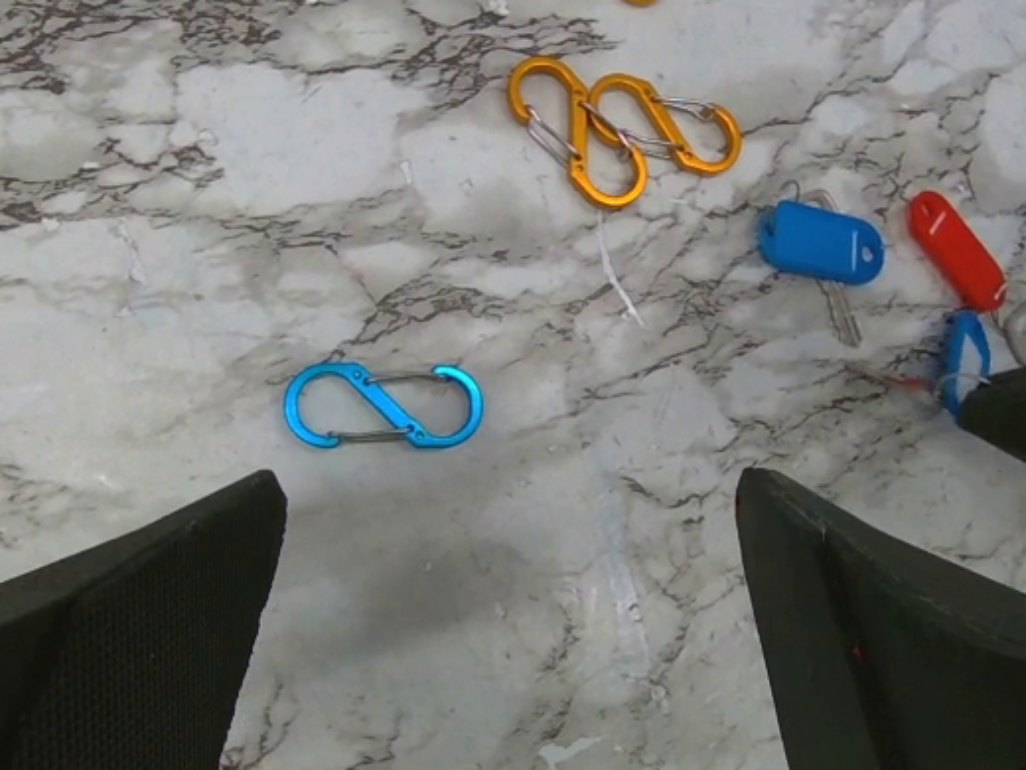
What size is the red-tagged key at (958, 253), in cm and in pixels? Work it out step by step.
Actual size ≈ 4.7 cm
Opposite edges: (915, 198), (998, 304)
Size in the image = √((998 - 915)² + (304 - 198)²) = 135 px
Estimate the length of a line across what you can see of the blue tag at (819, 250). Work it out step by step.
Actual size ≈ 2.2 cm
Opposite edges: (813, 276), (829, 211)
Size in the image = √((829 - 813)² + (276 - 211)²) = 67 px
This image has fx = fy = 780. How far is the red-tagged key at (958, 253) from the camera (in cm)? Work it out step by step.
Depth = focal length · actual size / size in the image = 780 · 4.7 / 135 = 27.2 cm
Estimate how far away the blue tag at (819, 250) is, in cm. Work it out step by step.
Depth = focal length · actual size / size in the image = 780 · 2.2 / 67 = 25.6 cm
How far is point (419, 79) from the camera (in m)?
0.219
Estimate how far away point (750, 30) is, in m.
0.252
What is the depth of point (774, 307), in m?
0.246
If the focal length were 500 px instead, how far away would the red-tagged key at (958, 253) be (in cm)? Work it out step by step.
Depth = focal length · actual size / size in the image = 500 · 4.7 / 135 = 17.4 cm
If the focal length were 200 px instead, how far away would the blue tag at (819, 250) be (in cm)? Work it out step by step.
Depth = focal length · actual size / size in the image = 200 · 2.2 / 67 = 6.6 cm
